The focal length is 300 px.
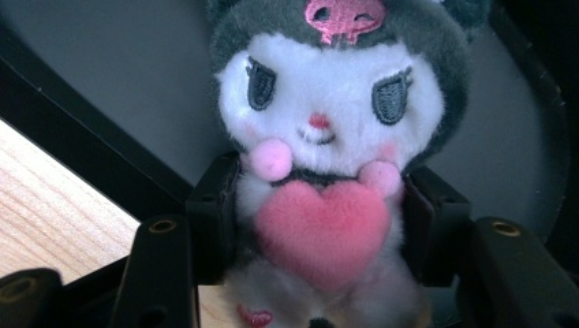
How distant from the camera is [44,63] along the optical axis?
0.344 ft

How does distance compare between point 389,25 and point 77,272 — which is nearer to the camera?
point 389,25

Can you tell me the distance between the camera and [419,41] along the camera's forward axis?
0.214ft

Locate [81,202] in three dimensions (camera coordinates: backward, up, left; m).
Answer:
(-0.113, -0.015, 0.080)

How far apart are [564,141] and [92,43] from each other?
0.208m

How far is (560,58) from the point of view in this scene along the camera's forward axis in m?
0.128

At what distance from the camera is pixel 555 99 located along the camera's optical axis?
13.7 cm

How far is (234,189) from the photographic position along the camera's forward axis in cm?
8.4

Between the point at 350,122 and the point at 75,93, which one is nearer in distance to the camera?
the point at 350,122

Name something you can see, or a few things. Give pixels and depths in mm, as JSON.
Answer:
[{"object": "pink skull emblem", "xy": [344, 18], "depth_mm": 66}, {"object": "plush toy", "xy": [335, 137], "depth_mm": 74}]

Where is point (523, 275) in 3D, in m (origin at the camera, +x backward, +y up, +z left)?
(-0.051, -0.019, -0.041)

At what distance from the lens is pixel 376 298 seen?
71 millimetres

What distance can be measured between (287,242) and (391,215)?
2.9 cm

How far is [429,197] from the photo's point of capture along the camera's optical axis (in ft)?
0.239

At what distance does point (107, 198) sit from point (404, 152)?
0.356ft

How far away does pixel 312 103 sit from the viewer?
0.072m

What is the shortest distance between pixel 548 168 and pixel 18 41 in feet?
0.746

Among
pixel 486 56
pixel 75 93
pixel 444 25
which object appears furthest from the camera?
pixel 486 56
